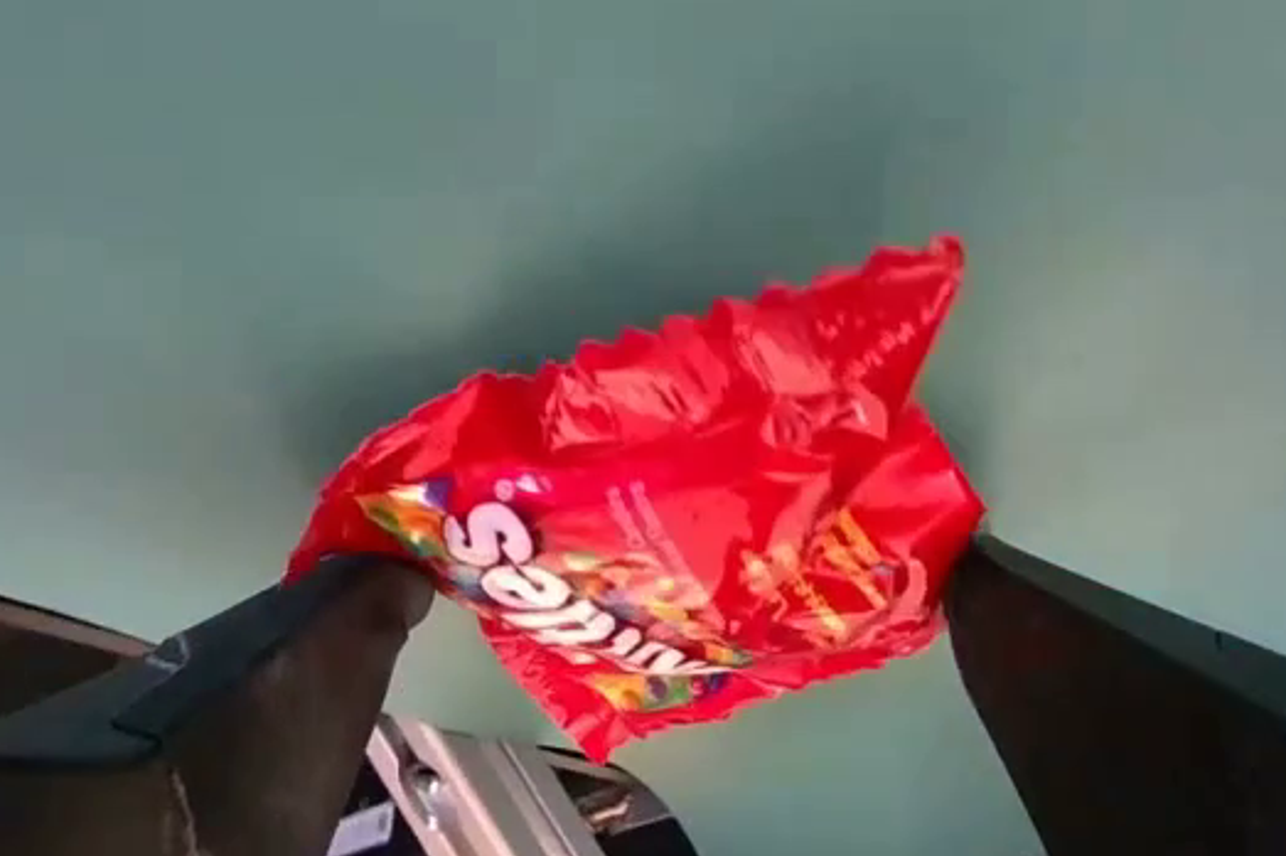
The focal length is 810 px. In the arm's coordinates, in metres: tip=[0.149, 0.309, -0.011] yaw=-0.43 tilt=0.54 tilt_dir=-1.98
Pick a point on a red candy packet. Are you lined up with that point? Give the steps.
Red candy packet: at (665, 579)
Going straight down, the gripper lands at: (690, 578)
Error right in the picture: about -0.005 m
Error up in the picture: about 0.019 m
Picture right, in the arm's axes = (cos(yaw), sin(yaw)) = (cos(-0.43), sin(-0.43)) = (0.909, -0.417)
Picture up, in the arm's axes = (-sin(yaw), cos(yaw)) = (0.417, 0.909)
Move = error right * picture right + error up * picture up = -0.005 * (0.909, -0.417) + 0.019 * (0.417, 0.909) = (0.003, 0.019) m
New position = tip + move = (0.149, 0.309) + (0.003, 0.019) = (0.152, 0.328) m
Length of the move = sqrt(0.003^2 + 0.019^2) = 0.019 m
Lined up (within 0.02 m)? 0.019 < 0.02, so yes
